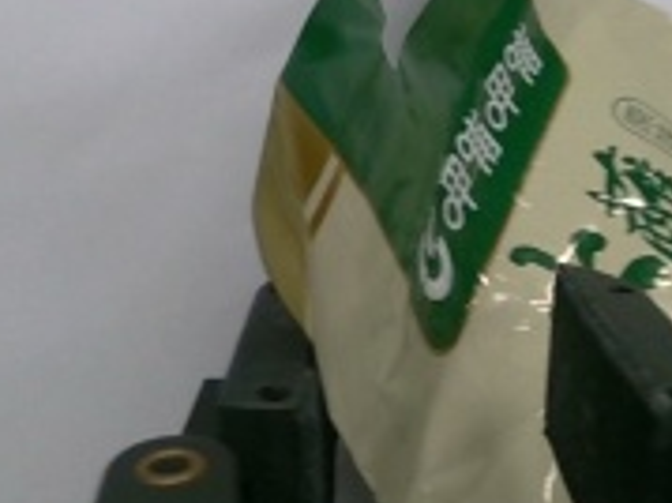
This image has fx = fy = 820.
what's the real distance point (617, 437) to point (197, 463)
In inches, please.
Answer: 1.6 in
Find the depth of point (617, 437). In inches, please.
Answer: 3.1 in
Between point (242, 433) and point (467, 339), which is at greater depth?
Answer: point (467, 339)
